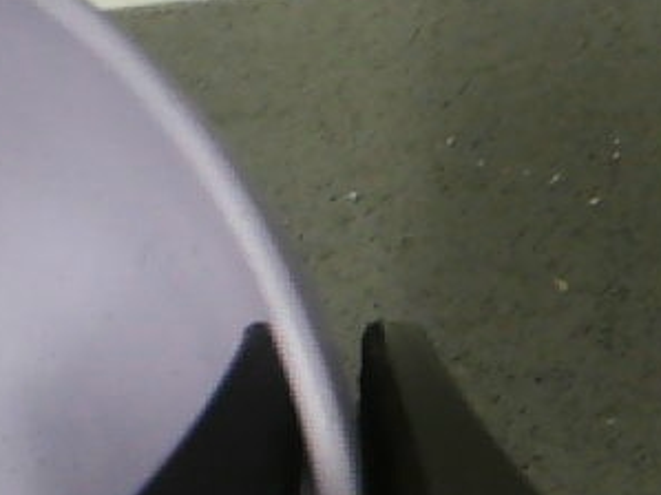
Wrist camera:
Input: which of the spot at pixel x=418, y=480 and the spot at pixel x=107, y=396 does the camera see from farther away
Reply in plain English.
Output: Between the spot at pixel x=418, y=480 and the spot at pixel x=107, y=396, the more distant from the lens is the spot at pixel x=107, y=396.
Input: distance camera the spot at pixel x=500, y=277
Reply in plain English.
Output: The camera is separated from the spot at pixel x=500, y=277 by 18.1 inches.
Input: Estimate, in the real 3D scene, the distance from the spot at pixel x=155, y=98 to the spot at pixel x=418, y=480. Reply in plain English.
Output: The spot at pixel x=155, y=98 and the spot at pixel x=418, y=480 are 1.9 inches apart.
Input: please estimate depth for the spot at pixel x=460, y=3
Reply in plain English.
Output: The spot at pixel x=460, y=3 appears at a camera distance of 21.6 inches.
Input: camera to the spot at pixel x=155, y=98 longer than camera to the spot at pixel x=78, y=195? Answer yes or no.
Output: No.
